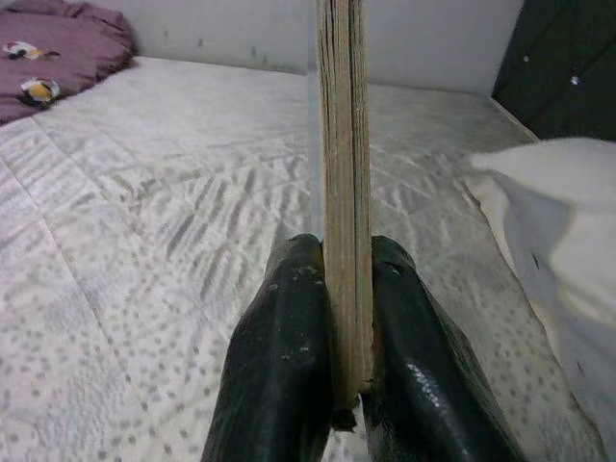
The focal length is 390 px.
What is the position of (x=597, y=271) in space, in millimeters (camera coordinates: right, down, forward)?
(299, 43, 406)

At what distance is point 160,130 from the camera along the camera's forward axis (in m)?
0.852

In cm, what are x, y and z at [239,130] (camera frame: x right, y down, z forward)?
(-16.3, -22.8, 88.9)

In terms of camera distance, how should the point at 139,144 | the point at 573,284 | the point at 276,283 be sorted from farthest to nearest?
the point at 139,144 > the point at 573,284 > the point at 276,283

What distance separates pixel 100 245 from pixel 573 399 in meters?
0.593

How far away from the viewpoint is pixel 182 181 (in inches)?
26.94

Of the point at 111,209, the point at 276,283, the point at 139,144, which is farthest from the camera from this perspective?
the point at 139,144

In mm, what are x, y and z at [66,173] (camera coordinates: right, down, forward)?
(-422, -99, 673)

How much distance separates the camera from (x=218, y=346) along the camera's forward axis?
41.3 cm

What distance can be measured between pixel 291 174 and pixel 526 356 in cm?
47.9

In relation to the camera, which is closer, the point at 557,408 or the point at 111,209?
the point at 557,408

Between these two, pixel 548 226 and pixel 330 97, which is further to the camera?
pixel 548 226

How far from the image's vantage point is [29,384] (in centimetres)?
36.3

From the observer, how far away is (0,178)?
0.644m

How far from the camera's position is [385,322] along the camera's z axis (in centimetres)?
6.1

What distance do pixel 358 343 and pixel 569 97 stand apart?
109.9 centimetres

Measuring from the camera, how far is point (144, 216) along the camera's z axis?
0.592 m

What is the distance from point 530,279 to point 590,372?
0.151 metres

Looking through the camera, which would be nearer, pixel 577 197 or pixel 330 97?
pixel 330 97

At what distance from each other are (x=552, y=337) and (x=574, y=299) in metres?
0.059

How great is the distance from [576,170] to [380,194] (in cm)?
29.7

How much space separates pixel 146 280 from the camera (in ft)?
1.582

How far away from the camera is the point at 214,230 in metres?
0.577
